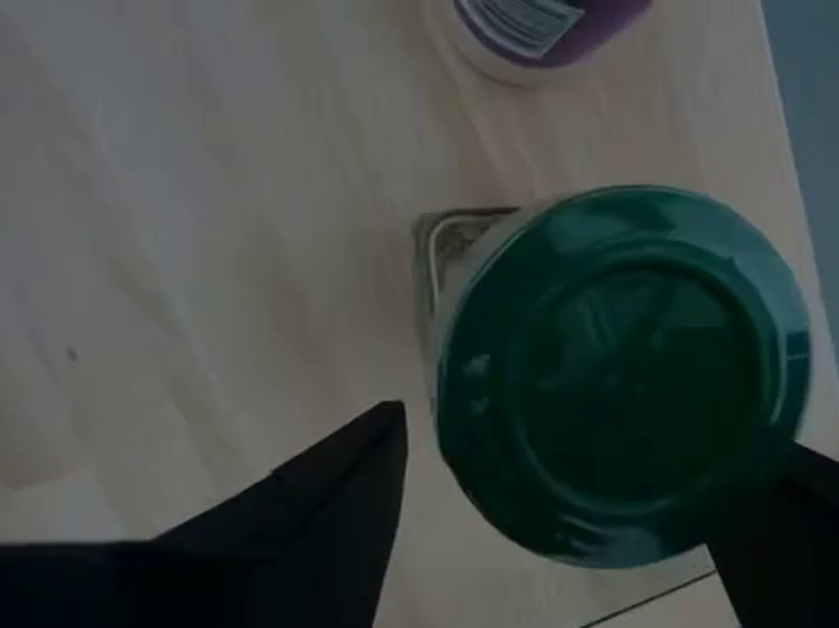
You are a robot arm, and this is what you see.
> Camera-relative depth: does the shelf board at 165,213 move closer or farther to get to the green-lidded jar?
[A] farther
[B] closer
B
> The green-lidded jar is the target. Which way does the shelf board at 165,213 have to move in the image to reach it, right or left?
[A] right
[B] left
A
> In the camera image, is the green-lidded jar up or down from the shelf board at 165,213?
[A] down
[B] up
A
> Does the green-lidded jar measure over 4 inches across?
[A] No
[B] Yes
A
